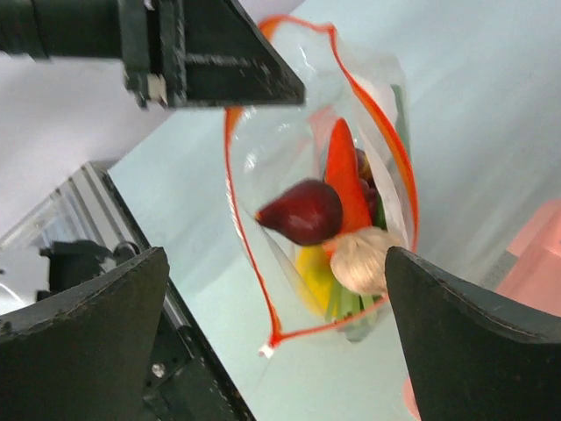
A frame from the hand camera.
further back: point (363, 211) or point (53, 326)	Point (363, 211)
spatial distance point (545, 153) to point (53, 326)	46.9 cm
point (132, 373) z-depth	11.2 cm
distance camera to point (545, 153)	39.9 cm
